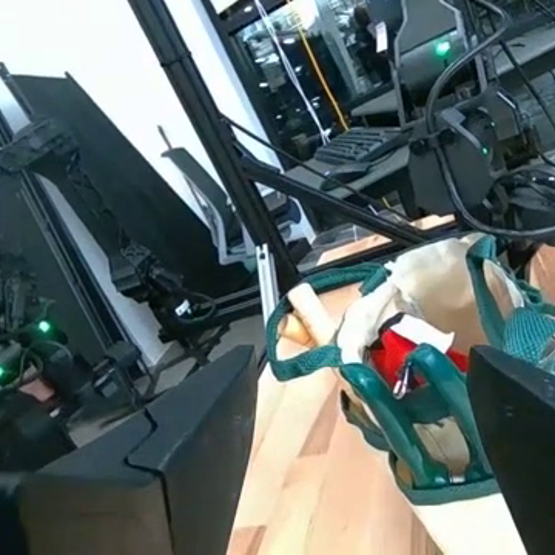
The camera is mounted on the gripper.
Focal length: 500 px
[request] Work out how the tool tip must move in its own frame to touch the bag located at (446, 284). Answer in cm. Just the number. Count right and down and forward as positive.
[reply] (+8.1, +8.3, +25.8)
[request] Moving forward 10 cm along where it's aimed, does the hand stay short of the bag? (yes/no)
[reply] Yes.
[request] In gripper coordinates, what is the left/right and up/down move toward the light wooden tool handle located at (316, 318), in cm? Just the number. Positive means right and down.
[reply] (-1.6, +8.2)
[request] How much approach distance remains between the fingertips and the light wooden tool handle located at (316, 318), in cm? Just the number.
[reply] 19.6
